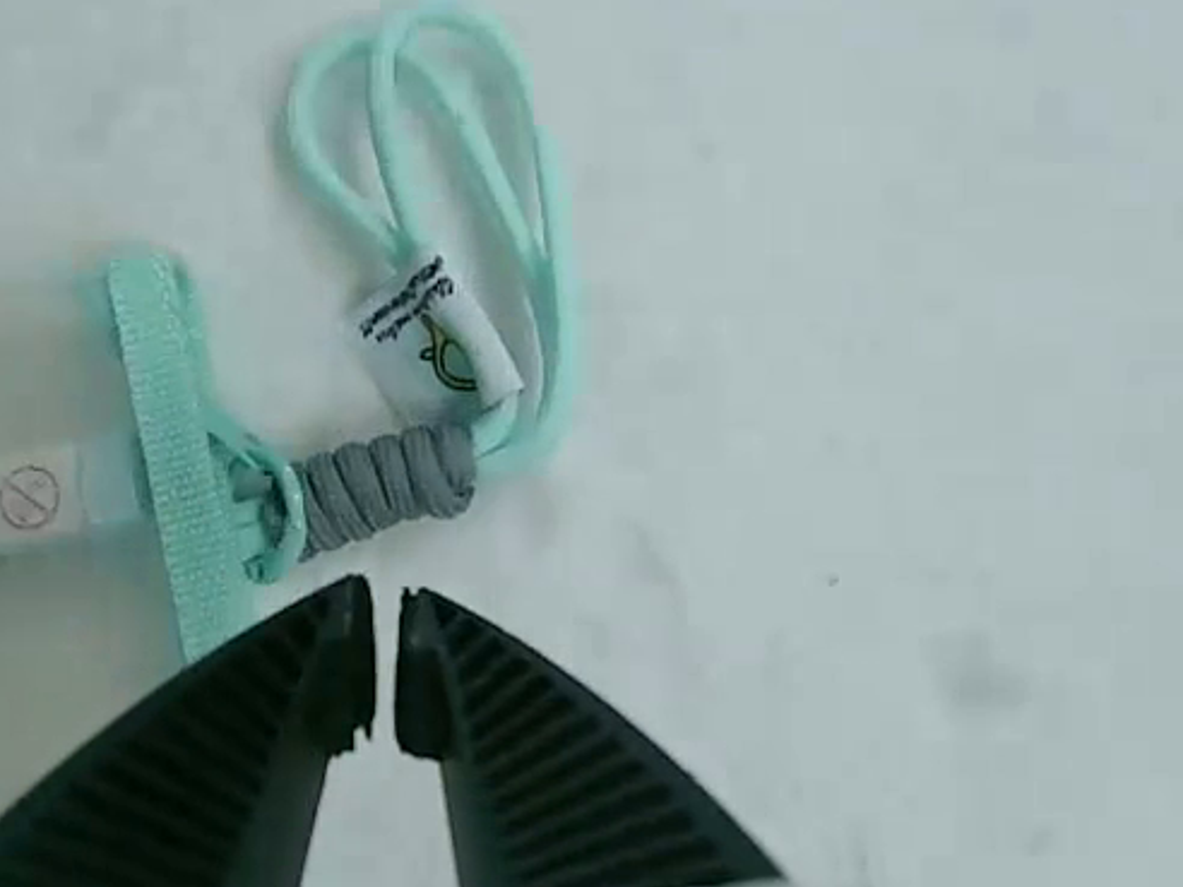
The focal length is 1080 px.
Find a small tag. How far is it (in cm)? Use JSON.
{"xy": [443, 366], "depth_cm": 21.2}
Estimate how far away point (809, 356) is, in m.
0.220
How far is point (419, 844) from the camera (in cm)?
21.3
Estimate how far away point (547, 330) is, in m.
0.215
